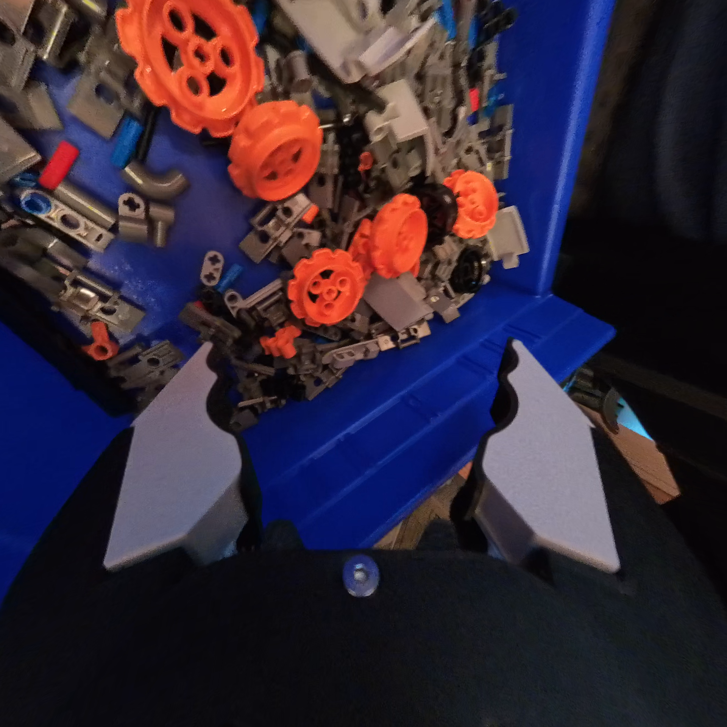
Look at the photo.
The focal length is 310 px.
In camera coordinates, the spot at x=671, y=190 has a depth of 20.6 cm.
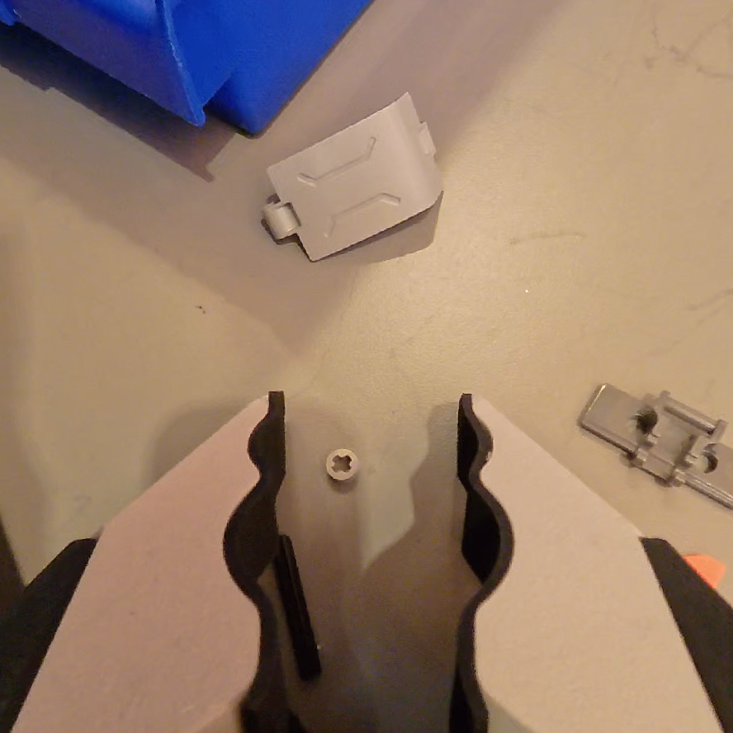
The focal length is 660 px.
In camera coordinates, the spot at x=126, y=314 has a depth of 17.6 cm.
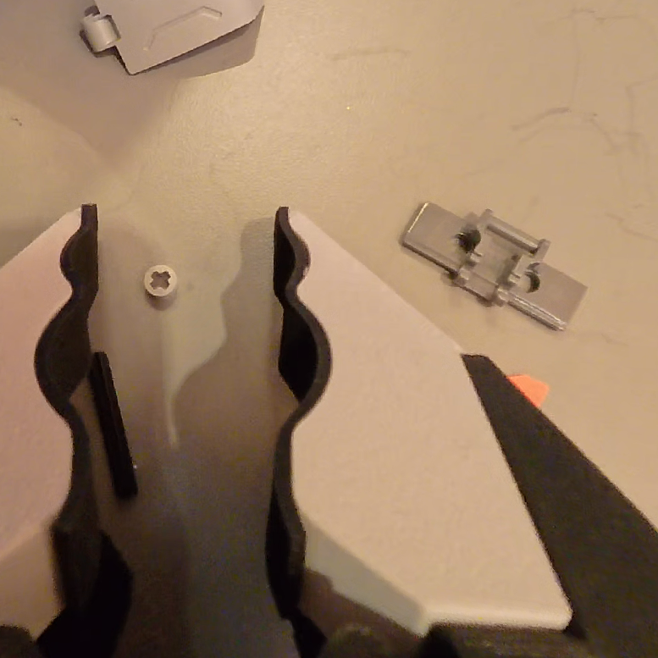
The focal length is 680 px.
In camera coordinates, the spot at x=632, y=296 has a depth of 16.5 cm.
